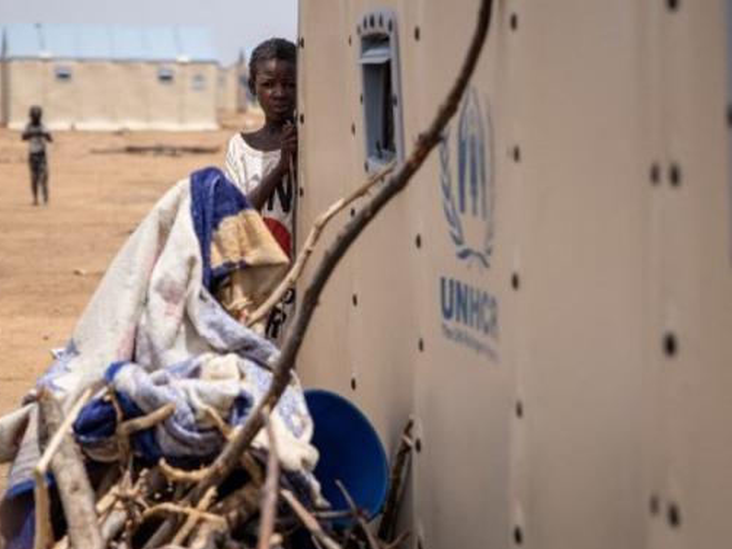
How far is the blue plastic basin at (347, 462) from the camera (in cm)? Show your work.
Endpoints: (333, 392), (347, 511)
True span ~ 30.4 cm
Span in the image = sqrt((347 - 333)**2 + (511 - 392)**2) = 120 px
Focal length ~ 1950 px
Depth = focal length * true span / span in the image = 1950 * 30.4 / 120 = 494.0 cm
